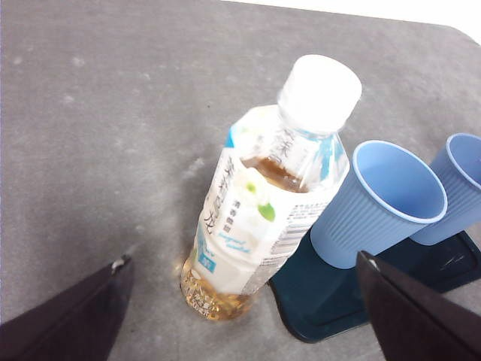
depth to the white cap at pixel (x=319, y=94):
13.3 cm
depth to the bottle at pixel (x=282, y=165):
15.5 cm
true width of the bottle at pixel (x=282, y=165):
5.8 cm
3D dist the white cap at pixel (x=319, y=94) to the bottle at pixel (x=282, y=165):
3.7 cm
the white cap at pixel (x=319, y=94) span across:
2.9 cm
